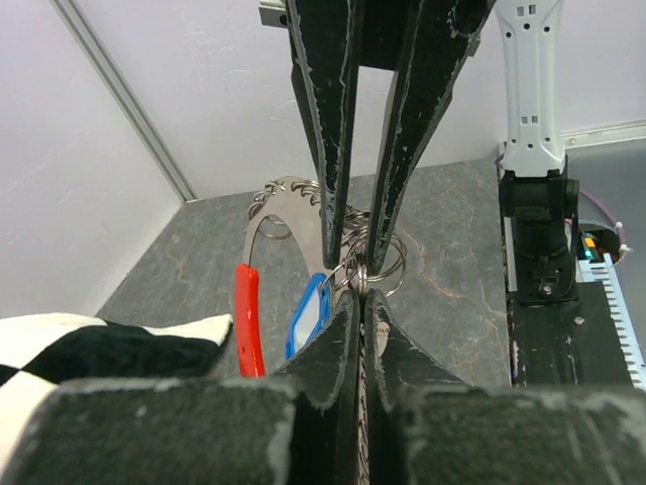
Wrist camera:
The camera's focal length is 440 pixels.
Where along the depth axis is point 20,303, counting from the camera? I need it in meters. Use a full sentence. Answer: Measured from the camera, point 20,303 is 0.747 m away.
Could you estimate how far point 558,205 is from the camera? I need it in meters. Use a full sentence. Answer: Along the camera's viewing axis, point 558,205 is 0.466 m out.
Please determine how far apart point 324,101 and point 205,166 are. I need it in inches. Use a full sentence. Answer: From point 324,101 to point 205,166 it is 37.7 in.
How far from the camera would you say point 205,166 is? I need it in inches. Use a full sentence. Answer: Along the camera's viewing axis, point 205,166 is 40.5 in out.
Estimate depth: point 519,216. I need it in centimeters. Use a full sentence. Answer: The range from the camera to point 519,216 is 50.0 cm.
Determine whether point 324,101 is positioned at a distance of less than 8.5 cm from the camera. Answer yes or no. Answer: no
